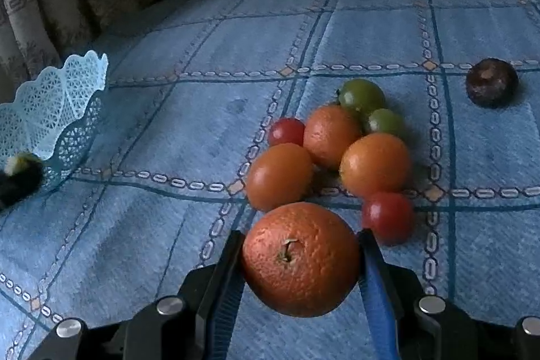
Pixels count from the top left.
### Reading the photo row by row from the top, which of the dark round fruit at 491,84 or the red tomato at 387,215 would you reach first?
the dark round fruit

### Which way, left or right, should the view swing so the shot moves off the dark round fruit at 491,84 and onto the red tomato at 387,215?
left

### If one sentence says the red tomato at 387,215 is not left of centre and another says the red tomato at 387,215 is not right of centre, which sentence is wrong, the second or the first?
the second

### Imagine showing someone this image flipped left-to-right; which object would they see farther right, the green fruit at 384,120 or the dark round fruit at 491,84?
the green fruit

